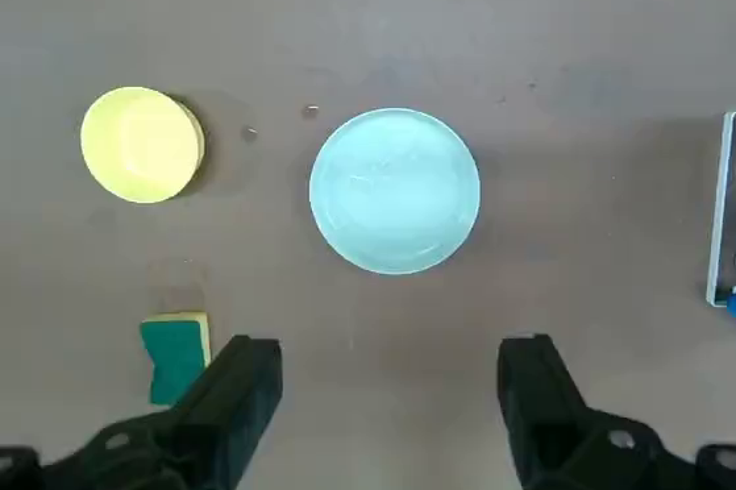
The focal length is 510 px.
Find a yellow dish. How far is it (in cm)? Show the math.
Location: (142, 142)
Endpoints: (115, 195), (165, 95)
Size in pixels = √((165 − 115)² + (195 − 95)²) = 112 px
Physical size ≈ 11.6 cm
Depth = focal length × physical size / size in pixels = 510 × 11.6 / 112 = 52.8 cm
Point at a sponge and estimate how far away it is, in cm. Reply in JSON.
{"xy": [173, 353], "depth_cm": 57.8}
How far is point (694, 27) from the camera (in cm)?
53.9
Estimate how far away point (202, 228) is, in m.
0.58
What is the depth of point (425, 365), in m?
0.61
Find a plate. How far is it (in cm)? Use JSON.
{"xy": [395, 190], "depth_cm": 56.8}
